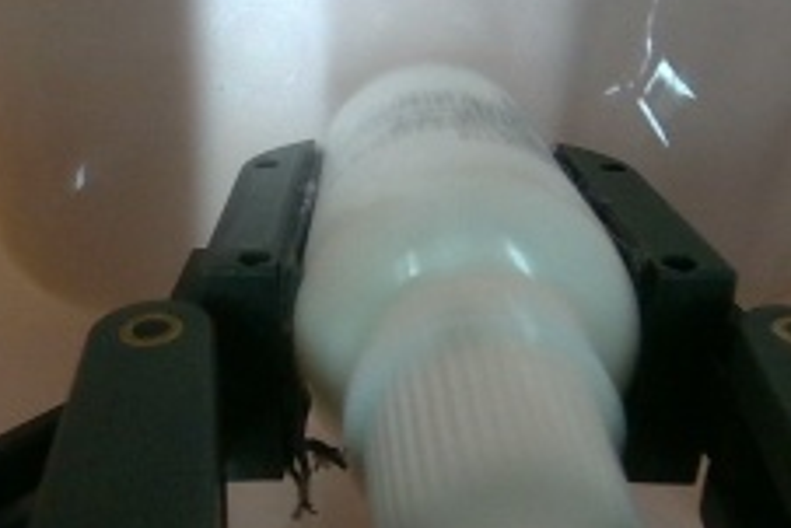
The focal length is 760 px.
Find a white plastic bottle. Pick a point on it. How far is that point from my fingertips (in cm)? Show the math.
Where the fingertips would meet: pixel (416, 218), depth ≈ 11.2 cm
White plastic bottle: pixel (467, 326), depth ≈ 6.5 cm
Ahead = object depth - fingertip depth = 6.5 - 11.2 = -4.7 cm
Right of the fingertips ≈ 0.1 cm
Down from the fingertips ≈ 0.6 cm
Straight-line distance = √(ahead² + right² + down²) = √((-4.7)² + 0.1² + 0.6²) = 4.7 cm
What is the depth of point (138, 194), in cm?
13.1
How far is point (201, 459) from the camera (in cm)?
5.7
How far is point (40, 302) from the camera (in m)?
0.142
